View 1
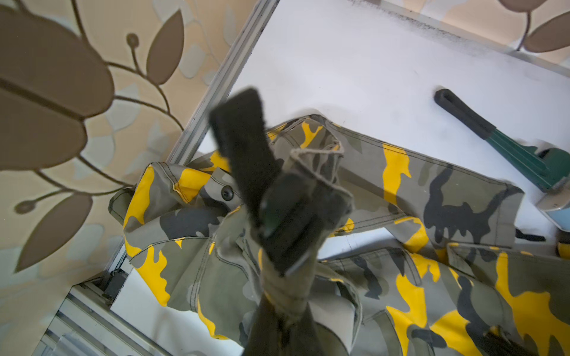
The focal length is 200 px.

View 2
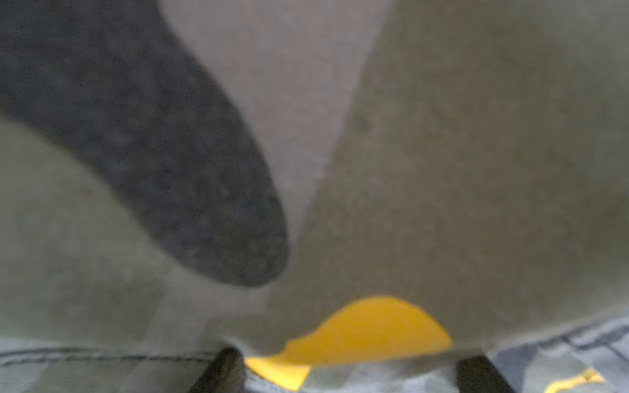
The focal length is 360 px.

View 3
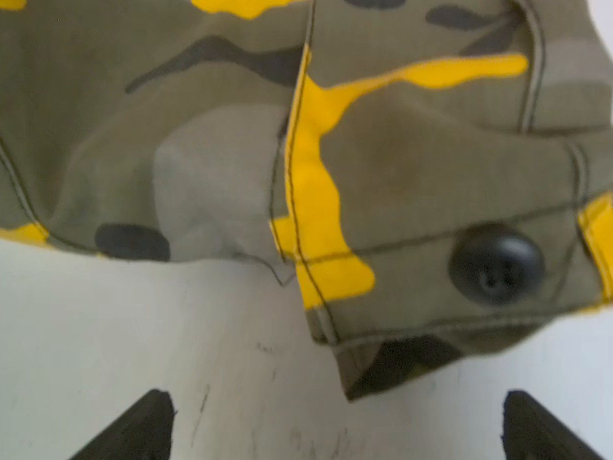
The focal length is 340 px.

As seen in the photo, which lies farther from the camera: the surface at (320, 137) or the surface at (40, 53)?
the surface at (40, 53)
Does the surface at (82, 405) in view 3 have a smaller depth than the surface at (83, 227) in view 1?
yes
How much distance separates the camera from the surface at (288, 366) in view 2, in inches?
3.7 inches
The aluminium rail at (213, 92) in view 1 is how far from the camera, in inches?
17.1 inches
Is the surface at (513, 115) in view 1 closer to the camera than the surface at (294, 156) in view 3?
no
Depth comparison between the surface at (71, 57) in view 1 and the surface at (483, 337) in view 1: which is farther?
the surface at (483, 337) in view 1
